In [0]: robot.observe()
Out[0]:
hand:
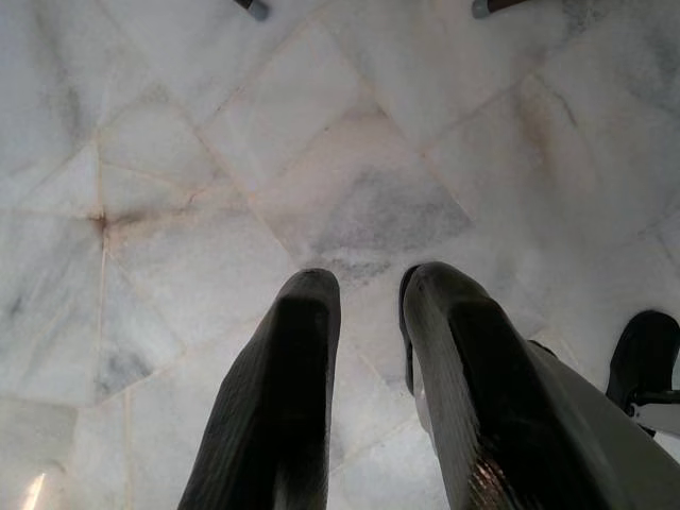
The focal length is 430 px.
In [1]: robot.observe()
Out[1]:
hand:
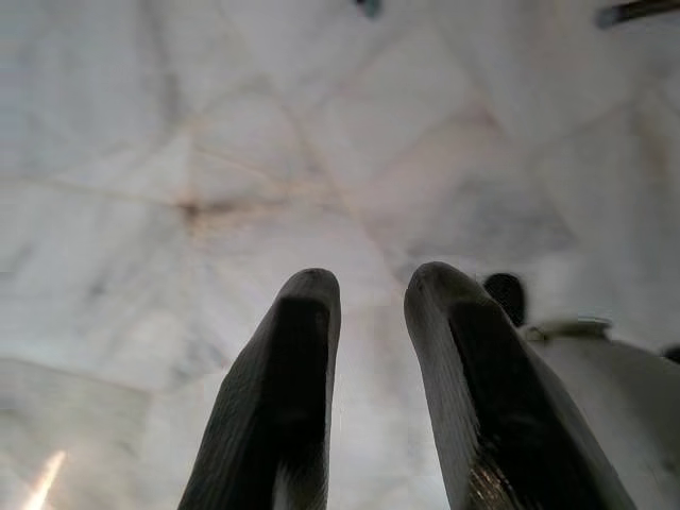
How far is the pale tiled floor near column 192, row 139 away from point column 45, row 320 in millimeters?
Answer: My estimate is 433 millimetres.
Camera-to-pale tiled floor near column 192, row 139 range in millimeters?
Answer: 746 millimetres.
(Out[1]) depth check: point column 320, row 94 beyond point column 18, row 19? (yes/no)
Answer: No
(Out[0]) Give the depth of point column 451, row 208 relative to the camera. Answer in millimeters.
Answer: Depth: 650 millimetres.
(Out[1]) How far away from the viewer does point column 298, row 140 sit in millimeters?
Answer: I'd say 694 millimetres.
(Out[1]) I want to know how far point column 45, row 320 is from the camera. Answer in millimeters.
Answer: About 796 millimetres.
